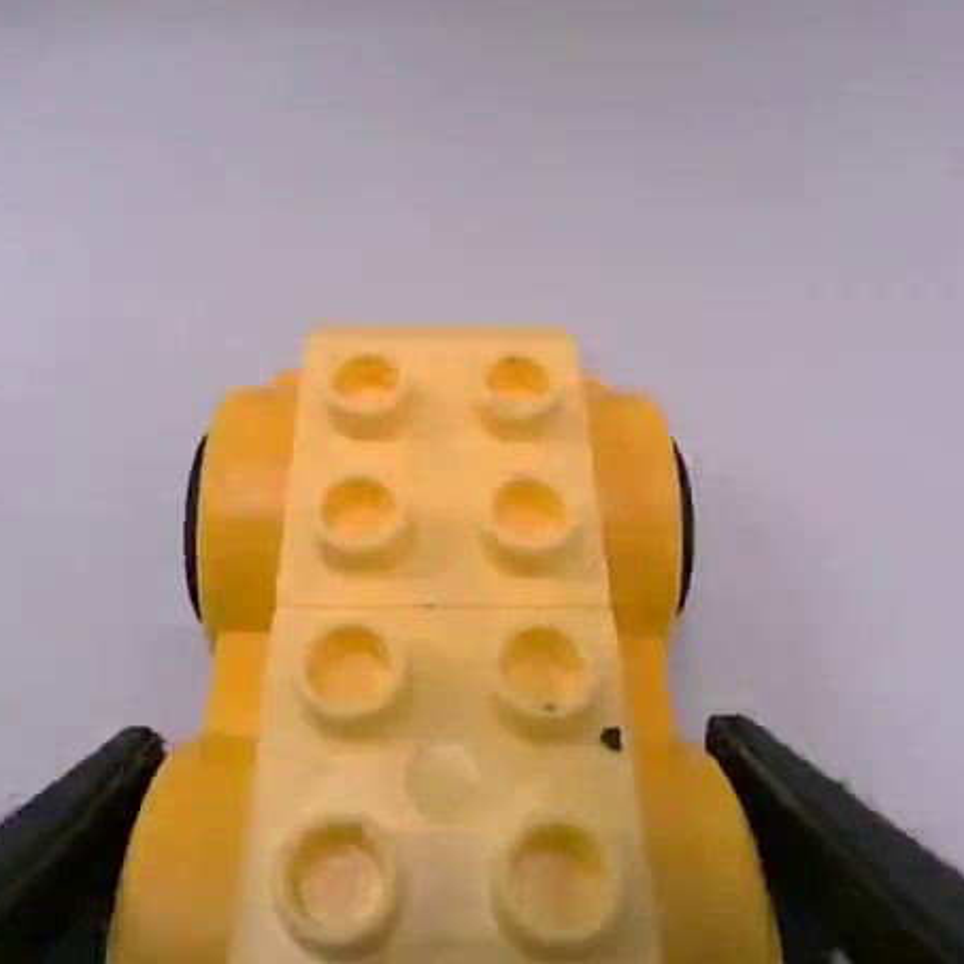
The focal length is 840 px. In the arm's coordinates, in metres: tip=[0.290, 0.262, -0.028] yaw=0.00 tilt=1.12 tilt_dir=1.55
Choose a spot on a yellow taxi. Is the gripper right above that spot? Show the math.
Yellow taxi: at (443, 582)
Where the gripper would land: (438, 769)
Offset right in the picture ≈ 0.000 m
Offset up in the picture ≈ 0.008 m
Picture right, in the arm's axes = (cos(yaw), sin(yaw)) = (cos(0.00), sin(0.00)) = (1.000, 0.000)
Picture up, in the arm's axes = (-sin(yaw), cos(yaw)) = (0.000, 1.000)
Move = offset right * picture right + offset up * picture up = 0.000 * (1.000, 0.000) + 0.008 * (0.000, 1.000) = (0.000, 0.008) m
Target = tip + move = (0.290, 0.262) + (0.000, 0.008) = (0.290, 0.270) m
Distance to move = sqrt(0.000^2 + 0.008^2) = 0.008 m
Lined up (within 0.02 m)? 0.008 < 0.02, so yes
